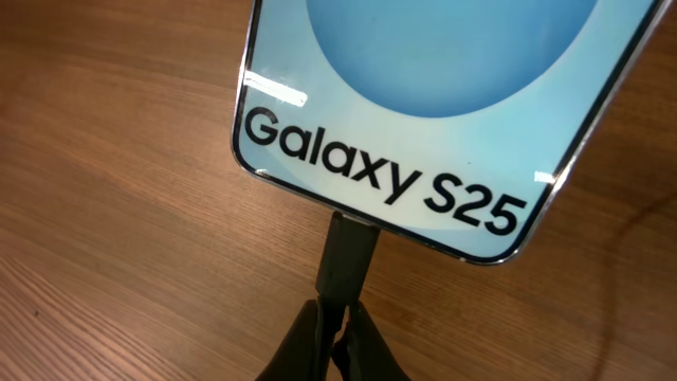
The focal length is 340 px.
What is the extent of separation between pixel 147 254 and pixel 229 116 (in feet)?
0.53

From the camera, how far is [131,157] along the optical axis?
0.37 m

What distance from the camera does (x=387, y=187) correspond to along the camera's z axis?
0.07m

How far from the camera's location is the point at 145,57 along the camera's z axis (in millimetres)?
406

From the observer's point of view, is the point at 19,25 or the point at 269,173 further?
the point at 19,25

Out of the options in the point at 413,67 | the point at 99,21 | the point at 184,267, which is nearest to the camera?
the point at 413,67

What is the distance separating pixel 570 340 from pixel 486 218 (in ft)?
0.82

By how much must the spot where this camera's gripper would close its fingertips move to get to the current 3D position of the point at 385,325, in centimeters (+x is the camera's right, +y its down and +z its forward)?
(4.1, 7.5, 18.2)

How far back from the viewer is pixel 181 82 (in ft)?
1.26

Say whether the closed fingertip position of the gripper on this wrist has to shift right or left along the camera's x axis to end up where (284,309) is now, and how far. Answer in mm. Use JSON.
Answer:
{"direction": "left", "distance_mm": 44}

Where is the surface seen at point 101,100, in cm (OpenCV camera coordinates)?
(-27.8, -10.6, 40.4)

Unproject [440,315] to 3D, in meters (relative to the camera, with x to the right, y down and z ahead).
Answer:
(0.083, 0.100, 0.270)

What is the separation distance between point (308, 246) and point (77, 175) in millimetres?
284

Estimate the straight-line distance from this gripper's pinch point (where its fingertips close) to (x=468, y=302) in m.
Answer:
0.21

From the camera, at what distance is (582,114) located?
0.202ft

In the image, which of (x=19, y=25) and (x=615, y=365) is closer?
(x=615, y=365)

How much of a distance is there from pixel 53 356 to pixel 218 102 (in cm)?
29.9

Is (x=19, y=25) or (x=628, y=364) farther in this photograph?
(x=19, y=25)

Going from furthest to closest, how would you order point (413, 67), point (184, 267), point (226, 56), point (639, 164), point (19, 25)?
point (19, 25), point (226, 56), point (184, 267), point (639, 164), point (413, 67)

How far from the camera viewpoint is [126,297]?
332 mm

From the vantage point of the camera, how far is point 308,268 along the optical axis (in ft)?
0.99

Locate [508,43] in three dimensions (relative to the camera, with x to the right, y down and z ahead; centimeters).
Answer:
(3.1, -2.6, 6.2)

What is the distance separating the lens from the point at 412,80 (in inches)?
2.66

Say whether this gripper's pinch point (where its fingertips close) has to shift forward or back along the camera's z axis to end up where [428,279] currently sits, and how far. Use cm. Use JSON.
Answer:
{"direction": "forward", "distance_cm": 18.4}

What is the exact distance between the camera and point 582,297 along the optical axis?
0.25 m

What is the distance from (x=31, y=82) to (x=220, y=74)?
272 mm
